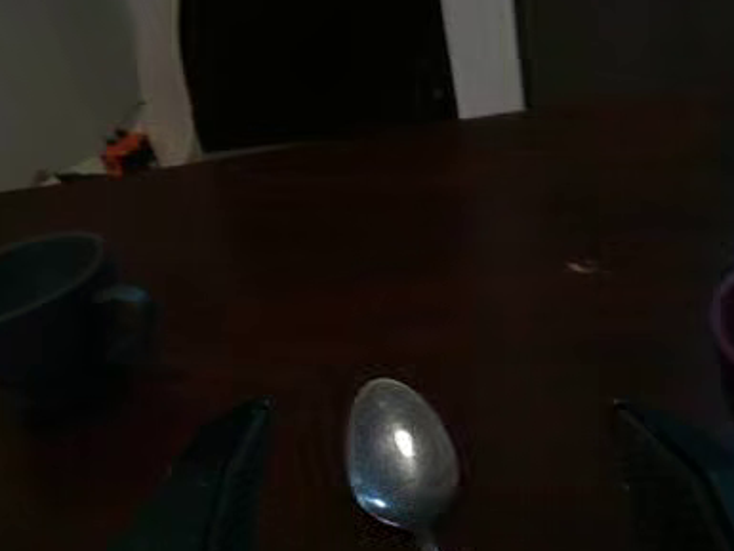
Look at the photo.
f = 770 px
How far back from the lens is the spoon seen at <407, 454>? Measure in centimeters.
27
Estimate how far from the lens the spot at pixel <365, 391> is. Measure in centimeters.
34
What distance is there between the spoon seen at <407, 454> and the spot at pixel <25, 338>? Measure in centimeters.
19
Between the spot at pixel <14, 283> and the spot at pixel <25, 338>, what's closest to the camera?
spot at pixel <25, 338>
